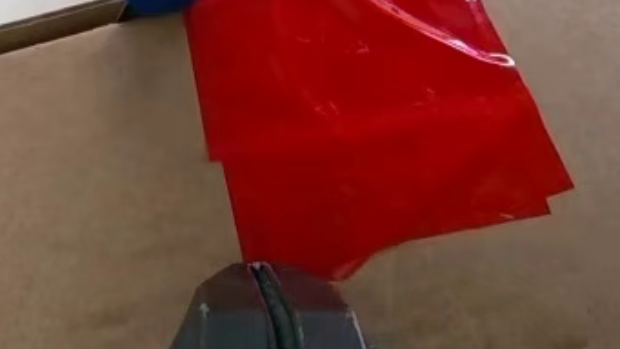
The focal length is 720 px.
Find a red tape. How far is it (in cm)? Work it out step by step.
Location: (364, 88)
Edges: (207, 149), (505, 49)
Size in the image = √((505 - 207)² + (149 - 49)²) = 314 px
Real size ≈ 4.9 cm
Distance = focal length · real size / size in the image = 720 · 4.9 / 314 = 11.2 cm
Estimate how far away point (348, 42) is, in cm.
11.3
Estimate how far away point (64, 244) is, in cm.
10.7
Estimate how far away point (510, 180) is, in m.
0.103
